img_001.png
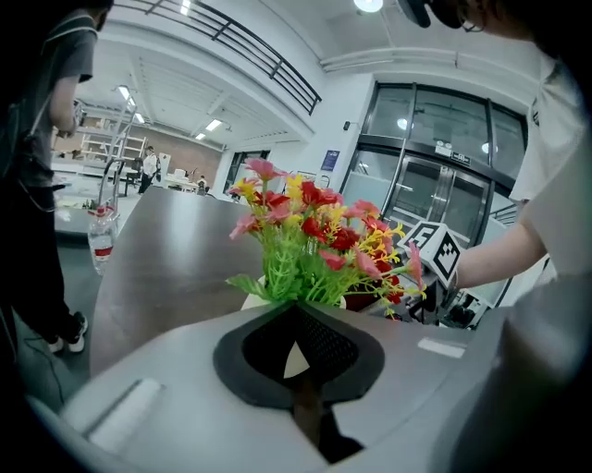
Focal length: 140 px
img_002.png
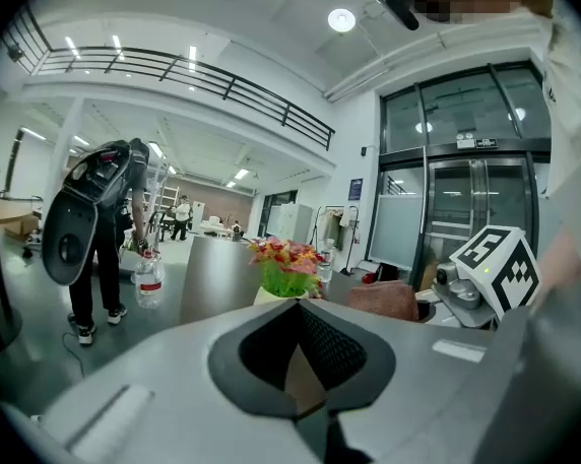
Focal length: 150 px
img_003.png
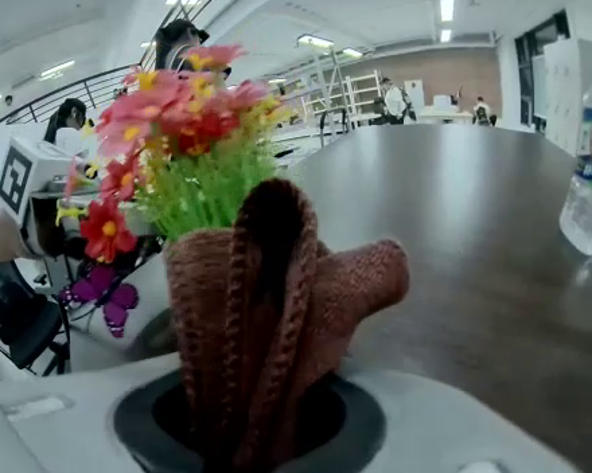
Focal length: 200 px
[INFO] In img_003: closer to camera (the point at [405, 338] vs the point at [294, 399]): point at [294, 399]
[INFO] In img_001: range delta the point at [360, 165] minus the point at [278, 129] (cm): -65
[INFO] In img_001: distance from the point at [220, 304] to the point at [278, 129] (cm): 427
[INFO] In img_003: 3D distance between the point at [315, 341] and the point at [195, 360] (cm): 4
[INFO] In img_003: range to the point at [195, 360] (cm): 6
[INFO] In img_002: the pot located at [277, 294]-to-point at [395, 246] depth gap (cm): 204
